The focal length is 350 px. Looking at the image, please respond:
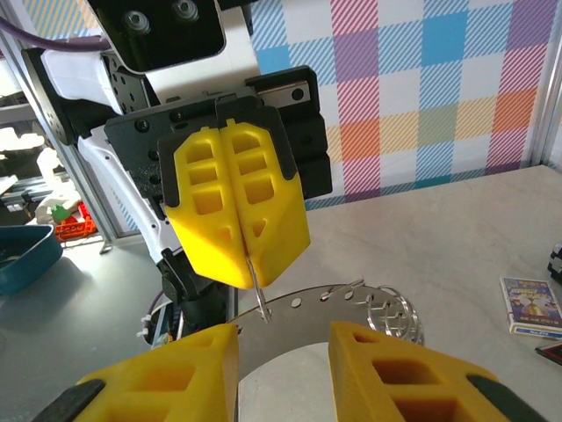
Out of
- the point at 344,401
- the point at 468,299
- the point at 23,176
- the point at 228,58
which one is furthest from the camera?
the point at 23,176

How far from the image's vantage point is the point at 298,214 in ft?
0.408

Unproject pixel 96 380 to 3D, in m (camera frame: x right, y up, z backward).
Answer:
(-0.034, -0.032, -0.065)

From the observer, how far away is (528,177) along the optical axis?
74.3cm

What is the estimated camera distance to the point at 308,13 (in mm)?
624

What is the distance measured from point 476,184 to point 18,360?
924mm

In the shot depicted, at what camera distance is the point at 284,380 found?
0.444m

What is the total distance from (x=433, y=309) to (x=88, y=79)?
0.523 metres

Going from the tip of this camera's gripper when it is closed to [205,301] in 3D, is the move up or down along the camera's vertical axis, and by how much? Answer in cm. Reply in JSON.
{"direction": "down", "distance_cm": 9.4}

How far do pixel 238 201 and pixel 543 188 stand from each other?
807 mm

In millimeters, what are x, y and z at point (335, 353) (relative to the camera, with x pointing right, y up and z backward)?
(14, -34, -82)

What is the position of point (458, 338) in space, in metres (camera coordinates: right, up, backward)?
(0.240, -0.166, -0.452)

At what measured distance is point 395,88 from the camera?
0.711 metres

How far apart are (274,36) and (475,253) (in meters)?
0.525

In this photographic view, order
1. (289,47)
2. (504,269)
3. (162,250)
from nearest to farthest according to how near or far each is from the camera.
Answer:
(162,250), (504,269), (289,47)

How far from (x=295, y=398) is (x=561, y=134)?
80.3 centimetres

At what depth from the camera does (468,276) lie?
538 mm

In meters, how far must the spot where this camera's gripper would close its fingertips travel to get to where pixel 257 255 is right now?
0.029

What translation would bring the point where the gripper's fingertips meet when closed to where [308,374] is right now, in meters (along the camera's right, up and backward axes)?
(0.040, -0.174, -0.352)

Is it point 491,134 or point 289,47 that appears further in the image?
point 491,134

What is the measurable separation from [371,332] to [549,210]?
73.8 cm

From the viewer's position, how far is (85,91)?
36.7 centimetres

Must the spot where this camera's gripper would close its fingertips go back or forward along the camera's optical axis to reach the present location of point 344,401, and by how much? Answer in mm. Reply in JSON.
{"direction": "back", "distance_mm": 20}

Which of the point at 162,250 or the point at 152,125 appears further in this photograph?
the point at 162,250

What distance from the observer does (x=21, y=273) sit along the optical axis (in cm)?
67.2

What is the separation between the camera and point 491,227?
0.626 meters
